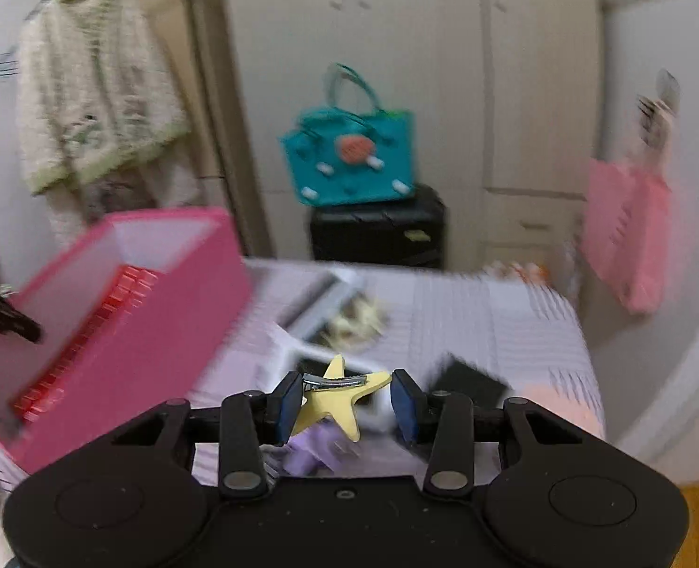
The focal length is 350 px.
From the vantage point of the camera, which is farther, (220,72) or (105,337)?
(220,72)

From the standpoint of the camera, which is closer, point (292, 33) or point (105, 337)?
point (105, 337)

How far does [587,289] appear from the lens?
2.862ft

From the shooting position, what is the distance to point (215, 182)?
46.69 inches

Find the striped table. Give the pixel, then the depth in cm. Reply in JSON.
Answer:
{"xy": [490, 314], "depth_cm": 32.6}

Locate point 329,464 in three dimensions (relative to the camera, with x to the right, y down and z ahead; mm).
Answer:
(-13, 119, 209)

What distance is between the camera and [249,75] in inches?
33.42

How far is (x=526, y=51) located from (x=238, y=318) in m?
0.936

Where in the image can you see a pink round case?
[561,408]

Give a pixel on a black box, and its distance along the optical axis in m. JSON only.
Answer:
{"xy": [467, 379], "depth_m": 0.245}

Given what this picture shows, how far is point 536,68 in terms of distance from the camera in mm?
705

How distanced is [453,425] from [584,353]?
28.2 cm

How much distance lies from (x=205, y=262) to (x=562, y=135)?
3.211 ft

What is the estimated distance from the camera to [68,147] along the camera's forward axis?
669 millimetres

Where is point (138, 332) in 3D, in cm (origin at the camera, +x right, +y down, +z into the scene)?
(-13.8, 3.0, 19.9)

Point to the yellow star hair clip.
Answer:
(331, 405)

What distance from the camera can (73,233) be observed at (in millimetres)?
782

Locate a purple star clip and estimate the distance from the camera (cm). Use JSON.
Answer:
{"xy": [307, 450], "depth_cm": 20.6}

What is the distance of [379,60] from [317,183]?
379 mm

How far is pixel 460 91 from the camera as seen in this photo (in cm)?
79.5

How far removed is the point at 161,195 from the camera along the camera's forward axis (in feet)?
3.651

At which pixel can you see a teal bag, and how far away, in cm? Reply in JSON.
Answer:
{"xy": [354, 159], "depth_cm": 77.0}

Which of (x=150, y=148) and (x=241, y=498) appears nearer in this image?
(x=241, y=498)
